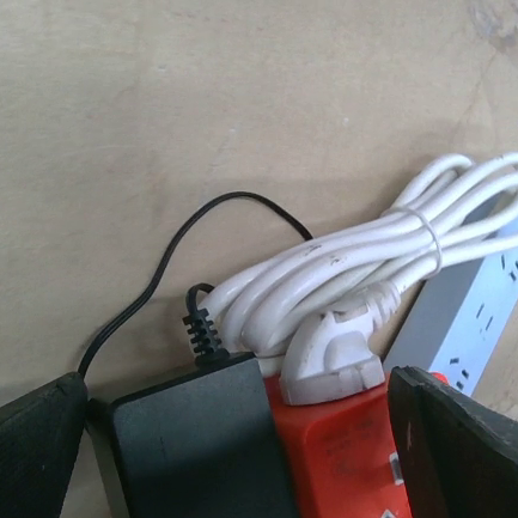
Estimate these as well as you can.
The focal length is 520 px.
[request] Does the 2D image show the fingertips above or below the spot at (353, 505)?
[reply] above
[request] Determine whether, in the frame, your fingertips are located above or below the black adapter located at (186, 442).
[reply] above
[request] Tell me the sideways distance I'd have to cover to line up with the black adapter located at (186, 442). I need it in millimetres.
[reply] left: 15 mm
